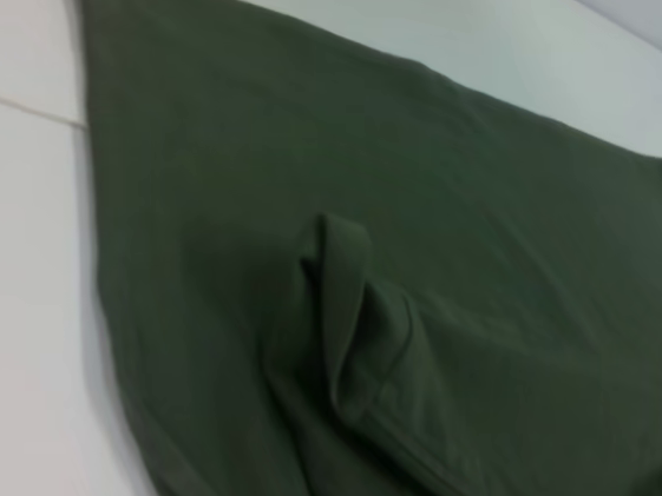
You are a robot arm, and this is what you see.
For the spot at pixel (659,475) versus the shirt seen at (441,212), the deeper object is the shirt seen at (441,212).
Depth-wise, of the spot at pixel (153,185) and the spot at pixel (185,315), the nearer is the spot at pixel (185,315).
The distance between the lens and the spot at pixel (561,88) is 647 millimetres.
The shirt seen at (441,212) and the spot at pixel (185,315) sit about 179 millimetres from each other.
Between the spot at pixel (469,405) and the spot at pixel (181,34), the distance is 227 millimetres.
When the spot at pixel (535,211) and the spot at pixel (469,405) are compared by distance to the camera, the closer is the spot at pixel (469,405).
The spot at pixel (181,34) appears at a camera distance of 362 millimetres.
